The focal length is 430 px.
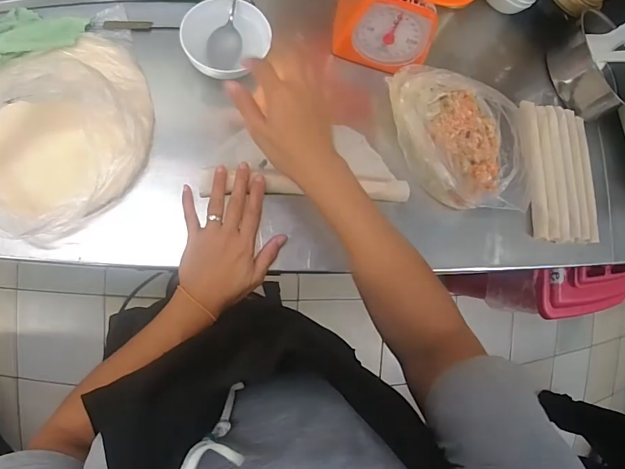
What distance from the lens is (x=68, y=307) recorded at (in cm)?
118.0

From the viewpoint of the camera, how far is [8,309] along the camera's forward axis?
113.0cm

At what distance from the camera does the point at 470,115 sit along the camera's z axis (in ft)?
1.698

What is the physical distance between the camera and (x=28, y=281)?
1141mm

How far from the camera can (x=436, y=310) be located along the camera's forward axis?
1.137ft

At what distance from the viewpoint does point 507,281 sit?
41.79 inches

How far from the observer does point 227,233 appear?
0.445 metres

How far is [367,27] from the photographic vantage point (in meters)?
0.487

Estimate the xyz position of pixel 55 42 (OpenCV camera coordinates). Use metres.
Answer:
(-0.308, -0.243, 0.424)

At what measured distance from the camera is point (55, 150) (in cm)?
42.0

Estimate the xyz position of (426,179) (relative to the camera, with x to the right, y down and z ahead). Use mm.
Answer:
(146, -66, 527)
